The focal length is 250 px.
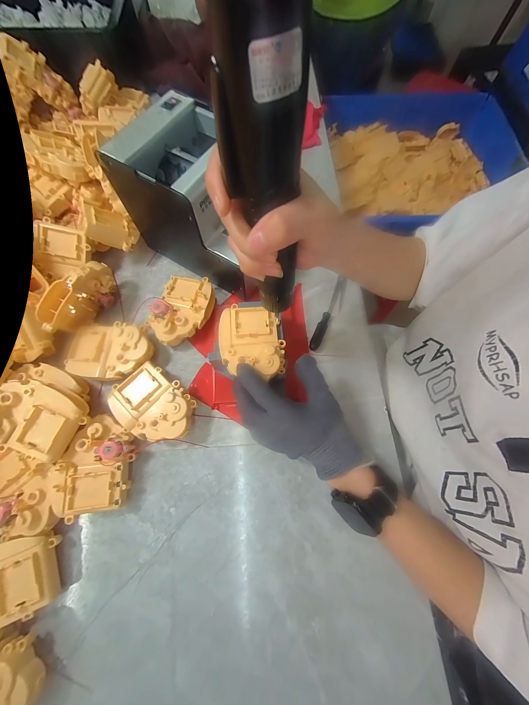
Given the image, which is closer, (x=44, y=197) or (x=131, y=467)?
(x=131, y=467)

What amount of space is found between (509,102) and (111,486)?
1.747 metres

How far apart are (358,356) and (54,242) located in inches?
17.16

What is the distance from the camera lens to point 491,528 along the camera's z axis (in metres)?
0.205

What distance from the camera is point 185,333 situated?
0.322 m

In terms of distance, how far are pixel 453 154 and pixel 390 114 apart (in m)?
0.191

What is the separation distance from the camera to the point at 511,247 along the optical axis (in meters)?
0.205

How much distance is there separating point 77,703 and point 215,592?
14.6 cm

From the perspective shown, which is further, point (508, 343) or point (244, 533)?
point (244, 533)

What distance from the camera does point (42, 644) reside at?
24.3 centimetres

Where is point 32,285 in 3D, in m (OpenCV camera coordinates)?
(-0.281, -0.081, 0.298)

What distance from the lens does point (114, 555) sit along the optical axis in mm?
265

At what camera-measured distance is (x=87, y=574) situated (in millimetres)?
261

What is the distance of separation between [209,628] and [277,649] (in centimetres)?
6.9

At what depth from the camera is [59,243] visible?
1.077 ft

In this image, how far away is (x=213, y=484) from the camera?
11.37 inches

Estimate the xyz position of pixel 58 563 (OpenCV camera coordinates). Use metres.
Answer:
(-0.211, 0.216, 0.252)

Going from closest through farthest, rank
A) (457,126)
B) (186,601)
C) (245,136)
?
(245,136), (186,601), (457,126)

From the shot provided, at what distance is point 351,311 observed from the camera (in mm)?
365

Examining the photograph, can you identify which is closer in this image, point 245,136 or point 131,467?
point 245,136

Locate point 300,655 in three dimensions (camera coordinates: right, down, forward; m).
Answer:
(0.035, 0.293, 0.239)

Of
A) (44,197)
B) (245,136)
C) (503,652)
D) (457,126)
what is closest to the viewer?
(245,136)

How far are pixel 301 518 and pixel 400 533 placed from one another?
0.326 feet
